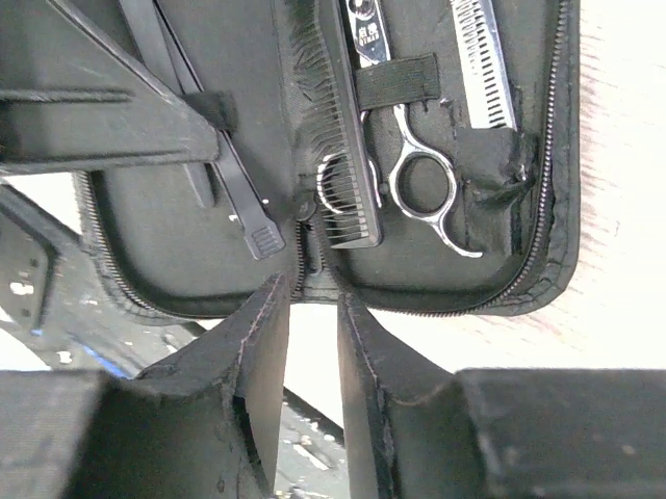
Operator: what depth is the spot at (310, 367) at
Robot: 21 centimetres
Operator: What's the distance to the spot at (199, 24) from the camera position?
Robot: 18 centimetres
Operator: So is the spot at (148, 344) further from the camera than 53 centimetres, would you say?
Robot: no
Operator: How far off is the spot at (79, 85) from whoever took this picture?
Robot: 14 centimetres
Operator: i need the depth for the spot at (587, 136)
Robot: 15 centimetres
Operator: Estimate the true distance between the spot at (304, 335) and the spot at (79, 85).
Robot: 14 centimetres
